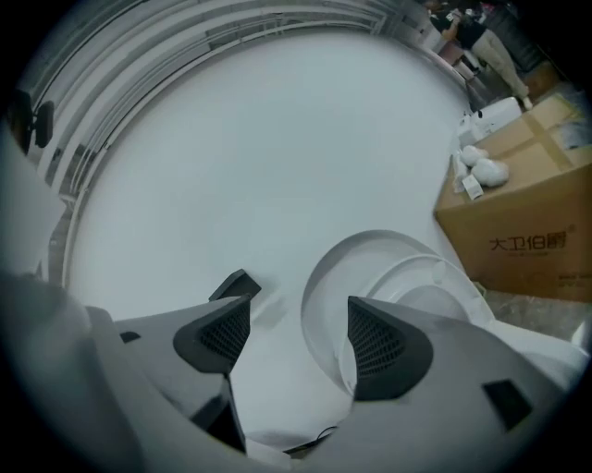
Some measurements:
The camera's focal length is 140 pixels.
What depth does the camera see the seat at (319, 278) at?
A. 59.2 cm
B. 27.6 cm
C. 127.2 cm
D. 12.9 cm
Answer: B
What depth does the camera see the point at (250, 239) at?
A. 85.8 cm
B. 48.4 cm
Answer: B
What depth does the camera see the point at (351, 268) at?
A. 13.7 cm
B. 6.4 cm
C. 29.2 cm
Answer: C
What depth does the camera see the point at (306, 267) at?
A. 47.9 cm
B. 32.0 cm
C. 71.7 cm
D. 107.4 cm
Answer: A
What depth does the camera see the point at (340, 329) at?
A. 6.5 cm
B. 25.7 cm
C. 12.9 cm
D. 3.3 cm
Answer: B
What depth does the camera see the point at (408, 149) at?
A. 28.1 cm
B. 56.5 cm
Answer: B
